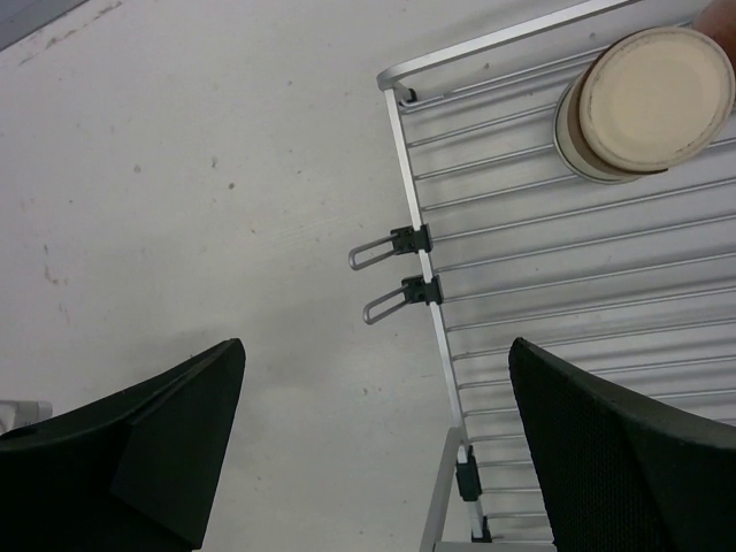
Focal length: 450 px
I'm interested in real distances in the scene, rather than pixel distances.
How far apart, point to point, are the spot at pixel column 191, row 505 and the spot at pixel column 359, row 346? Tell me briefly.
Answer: Somewhere around 315 mm.
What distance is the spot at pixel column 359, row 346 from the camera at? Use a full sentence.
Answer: The spot at pixel column 359, row 346 sits about 425 mm away.
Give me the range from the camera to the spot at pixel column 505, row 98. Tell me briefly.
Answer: It's 345 mm away.
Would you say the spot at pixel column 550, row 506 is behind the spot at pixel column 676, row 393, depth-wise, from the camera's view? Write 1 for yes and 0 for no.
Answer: 0
